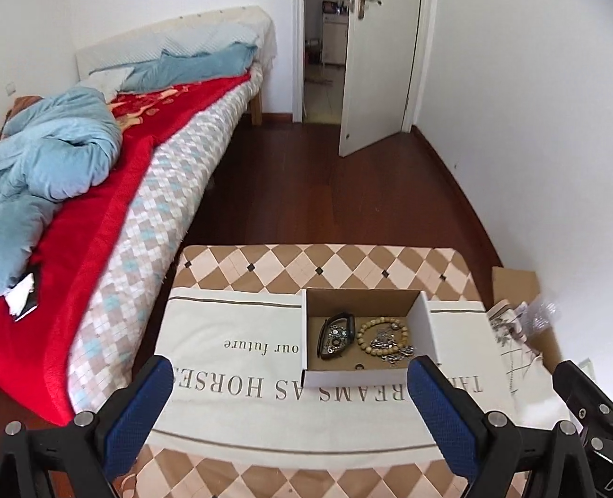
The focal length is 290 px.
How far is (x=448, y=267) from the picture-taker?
54.3cm

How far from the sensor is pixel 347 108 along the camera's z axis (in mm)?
1528

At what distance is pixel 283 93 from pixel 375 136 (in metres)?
0.76

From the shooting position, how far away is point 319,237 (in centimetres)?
125.0

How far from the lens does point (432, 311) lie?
469mm

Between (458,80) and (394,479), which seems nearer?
(394,479)

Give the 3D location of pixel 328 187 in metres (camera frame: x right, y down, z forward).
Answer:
(0.116, -0.330, 1.521)

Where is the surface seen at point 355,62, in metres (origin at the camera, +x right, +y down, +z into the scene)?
(0.284, -1.028, 1.345)

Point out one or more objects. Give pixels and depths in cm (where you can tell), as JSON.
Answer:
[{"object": "black watch", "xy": [336, 335], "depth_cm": 43.0}, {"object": "worktop", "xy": [239, 481], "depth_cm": 27.0}, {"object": "cream cloth", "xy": [215, 330], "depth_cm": 42.7}, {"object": "wooden bead bracelet", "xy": [380, 332]}, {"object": "open cardboard box", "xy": [423, 330], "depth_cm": 39.0}]

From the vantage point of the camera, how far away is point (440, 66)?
60.74 inches

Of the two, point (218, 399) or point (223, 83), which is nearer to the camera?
point (218, 399)

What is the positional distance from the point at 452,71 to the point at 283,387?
1914mm

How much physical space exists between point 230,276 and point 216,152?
58.6 cm

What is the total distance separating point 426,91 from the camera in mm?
1816

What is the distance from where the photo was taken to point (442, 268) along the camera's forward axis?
540 mm

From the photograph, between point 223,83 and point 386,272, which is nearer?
point 386,272

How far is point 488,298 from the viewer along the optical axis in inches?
42.01

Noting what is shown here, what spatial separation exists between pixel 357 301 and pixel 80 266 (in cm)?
50.8
